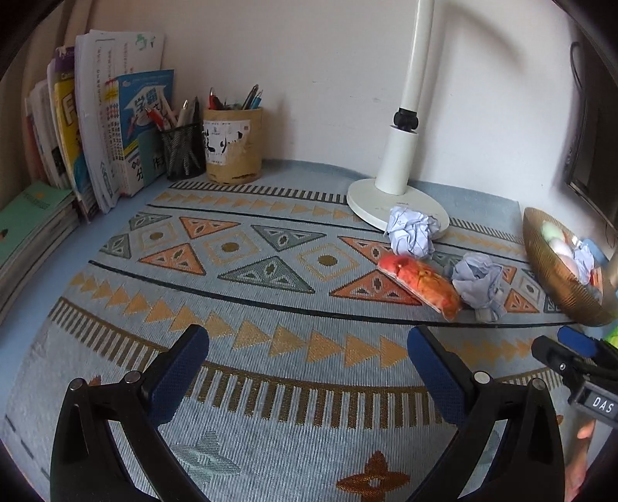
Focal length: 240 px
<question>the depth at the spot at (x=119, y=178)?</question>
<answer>28.2 centimetres</answer>
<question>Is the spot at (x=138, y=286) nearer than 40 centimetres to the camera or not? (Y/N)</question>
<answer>Y</answer>
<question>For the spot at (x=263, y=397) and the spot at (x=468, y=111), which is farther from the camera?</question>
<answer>The spot at (x=468, y=111)</answer>
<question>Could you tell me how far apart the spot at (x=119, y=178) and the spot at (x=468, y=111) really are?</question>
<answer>59.7 centimetres</answer>
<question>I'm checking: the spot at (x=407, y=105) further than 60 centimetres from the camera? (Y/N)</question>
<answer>N</answer>
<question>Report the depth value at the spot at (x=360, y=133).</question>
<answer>34.8 centimetres</answer>
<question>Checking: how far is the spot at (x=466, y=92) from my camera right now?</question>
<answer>25.9 centimetres</answer>
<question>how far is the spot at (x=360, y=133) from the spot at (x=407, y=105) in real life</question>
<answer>10.7 centimetres</answer>
